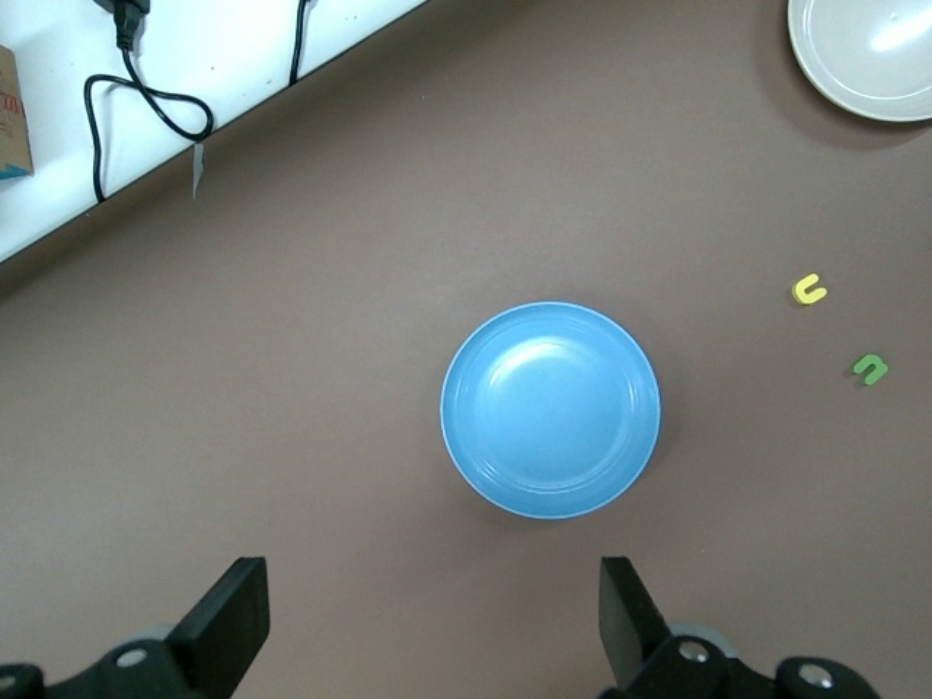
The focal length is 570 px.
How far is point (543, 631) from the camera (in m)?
0.54
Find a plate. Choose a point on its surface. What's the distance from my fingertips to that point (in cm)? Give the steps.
Where the fingertips would meet: at (435, 569), depth ≈ 16.4 cm
Plate: at (551, 393), depth ≈ 53.0 cm
Ahead = object depth - fingertip depth = 53.0 - 16.4 = 36.6 cm
Right of the fingertips ≈ 8.6 cm
Down from the fingertips ≈ -2.7 cm
Total distance = √(ahead² + right² + down²) = √(36.6² + 8.6² + (-2.7)²) = 37.7 cm
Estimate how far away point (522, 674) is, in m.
0.55
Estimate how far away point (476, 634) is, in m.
0.55
